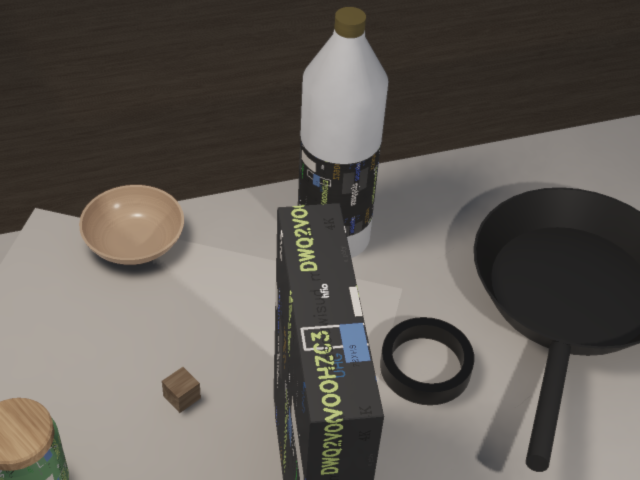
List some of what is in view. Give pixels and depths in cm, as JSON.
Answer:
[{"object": "bowl", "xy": [131, 224], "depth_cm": 123.5}]

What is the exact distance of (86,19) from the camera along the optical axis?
2862mm

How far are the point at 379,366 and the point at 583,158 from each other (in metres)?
0.439

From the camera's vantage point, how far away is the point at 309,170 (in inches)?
44.49

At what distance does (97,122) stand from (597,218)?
1.614 metres

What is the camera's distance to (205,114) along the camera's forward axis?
103.04 inches

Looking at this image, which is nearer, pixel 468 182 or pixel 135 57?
pixel 468 182

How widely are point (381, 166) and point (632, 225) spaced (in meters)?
0.315

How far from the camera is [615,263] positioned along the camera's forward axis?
122.8 cm

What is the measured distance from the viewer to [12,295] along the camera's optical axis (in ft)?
3.805

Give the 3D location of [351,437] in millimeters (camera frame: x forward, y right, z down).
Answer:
(747, 23, 141)

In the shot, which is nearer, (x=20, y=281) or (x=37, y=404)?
(x=37, y=404)

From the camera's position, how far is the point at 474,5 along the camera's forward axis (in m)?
2.990

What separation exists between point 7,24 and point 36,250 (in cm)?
180.7

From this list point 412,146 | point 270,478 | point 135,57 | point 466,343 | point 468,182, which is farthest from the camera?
point 135,57

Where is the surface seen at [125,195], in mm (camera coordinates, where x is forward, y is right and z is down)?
(1238, -231, -53)

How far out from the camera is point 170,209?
4.032 feet

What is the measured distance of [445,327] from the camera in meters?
1.126
